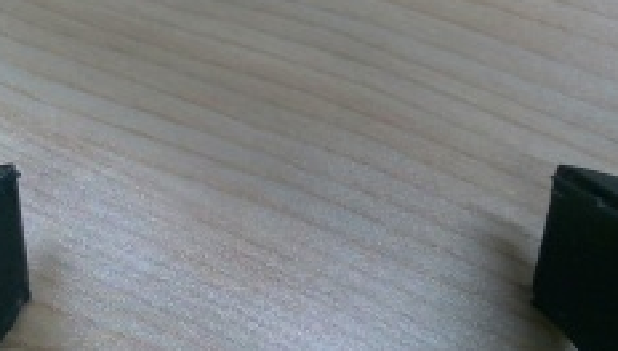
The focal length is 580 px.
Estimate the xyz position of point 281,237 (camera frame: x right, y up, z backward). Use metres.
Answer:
(-0.005, -0.011, -0.102)

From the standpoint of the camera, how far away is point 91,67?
0.113 m

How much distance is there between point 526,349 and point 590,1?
8.1 cm

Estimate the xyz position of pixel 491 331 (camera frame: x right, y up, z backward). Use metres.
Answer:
(0.029, -0.025, -0.099)

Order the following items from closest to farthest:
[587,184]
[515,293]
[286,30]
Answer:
[587,184] → [515,293] → [286,30]

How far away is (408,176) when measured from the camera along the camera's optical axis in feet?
0.362

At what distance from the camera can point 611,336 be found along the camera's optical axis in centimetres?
7.8

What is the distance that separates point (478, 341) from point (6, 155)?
8.8 cm

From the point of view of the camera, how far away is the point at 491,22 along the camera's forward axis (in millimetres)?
130

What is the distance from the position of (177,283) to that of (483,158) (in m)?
0.061

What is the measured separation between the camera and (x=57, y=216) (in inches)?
3.85

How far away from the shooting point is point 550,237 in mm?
85

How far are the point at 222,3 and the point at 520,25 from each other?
0.212 feet

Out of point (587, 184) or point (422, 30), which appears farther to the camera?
point (422, 30)

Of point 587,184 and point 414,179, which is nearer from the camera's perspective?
point 587,184

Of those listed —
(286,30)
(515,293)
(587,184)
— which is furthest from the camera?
(286,30)

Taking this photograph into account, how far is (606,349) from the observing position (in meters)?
0.079

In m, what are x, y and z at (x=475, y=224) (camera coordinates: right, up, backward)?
(0.029, -0.009, -0.107)

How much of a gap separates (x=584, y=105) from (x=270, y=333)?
0.078 m

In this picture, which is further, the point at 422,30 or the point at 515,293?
the point at 422,30

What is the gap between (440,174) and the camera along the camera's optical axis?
4.38 inches

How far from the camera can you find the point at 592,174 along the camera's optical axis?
81 millimetres
